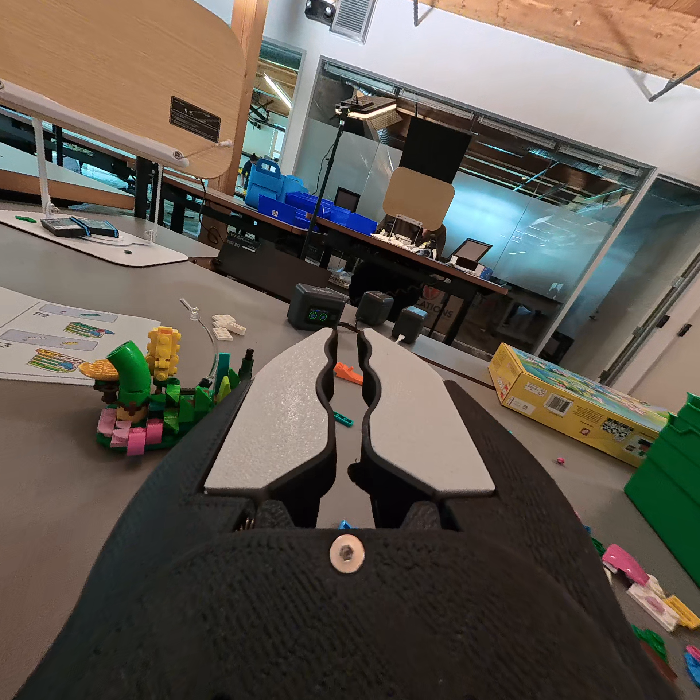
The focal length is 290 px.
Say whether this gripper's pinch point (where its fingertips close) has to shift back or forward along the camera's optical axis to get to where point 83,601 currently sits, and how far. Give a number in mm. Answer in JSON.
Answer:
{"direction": "back", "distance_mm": 96}

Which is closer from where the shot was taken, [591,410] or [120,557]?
[120,557]

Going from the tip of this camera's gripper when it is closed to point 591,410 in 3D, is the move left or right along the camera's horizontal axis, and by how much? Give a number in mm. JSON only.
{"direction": "right", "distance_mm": 342}

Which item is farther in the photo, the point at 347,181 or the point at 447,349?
the point at 347,181

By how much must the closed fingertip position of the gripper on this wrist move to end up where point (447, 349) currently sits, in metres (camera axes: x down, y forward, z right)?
(0.008, 0.500, 0.215)

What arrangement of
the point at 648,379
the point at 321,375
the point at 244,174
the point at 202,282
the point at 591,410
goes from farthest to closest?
the point at 648,379, the point at 244,174, the point at 202,282, the point at 591,410, the point at 321,375

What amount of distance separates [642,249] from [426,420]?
16.086 feet

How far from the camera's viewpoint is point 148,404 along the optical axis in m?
0.185

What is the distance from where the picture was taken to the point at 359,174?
3.647m

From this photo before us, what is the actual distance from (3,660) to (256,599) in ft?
0.420

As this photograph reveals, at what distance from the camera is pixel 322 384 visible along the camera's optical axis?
9.5 cm

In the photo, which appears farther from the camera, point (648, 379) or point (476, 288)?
point (648, 379)

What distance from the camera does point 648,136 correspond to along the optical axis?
114.28 inches

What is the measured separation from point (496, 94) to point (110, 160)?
11.764ft

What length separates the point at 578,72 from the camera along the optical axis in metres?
2.856

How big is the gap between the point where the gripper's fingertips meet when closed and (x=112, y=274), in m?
0.407

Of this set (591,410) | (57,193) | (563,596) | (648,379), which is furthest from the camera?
(648,379)

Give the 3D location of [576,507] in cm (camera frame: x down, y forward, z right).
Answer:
(15.2, 28.3, 21.8)

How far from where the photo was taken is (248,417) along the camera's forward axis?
3.20 inches

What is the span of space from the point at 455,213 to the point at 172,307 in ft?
12.659

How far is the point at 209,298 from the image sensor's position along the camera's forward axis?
16.84 inches

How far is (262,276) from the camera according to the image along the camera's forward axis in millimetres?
643

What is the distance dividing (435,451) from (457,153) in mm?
1682

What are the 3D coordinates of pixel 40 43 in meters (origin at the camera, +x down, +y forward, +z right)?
(-0.391, 0.375, -0.395)

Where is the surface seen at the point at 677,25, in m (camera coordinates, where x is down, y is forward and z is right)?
(-2.837, 2.569, 2.869)

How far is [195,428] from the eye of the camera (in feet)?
0.256

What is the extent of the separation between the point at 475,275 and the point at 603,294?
3.066 metres
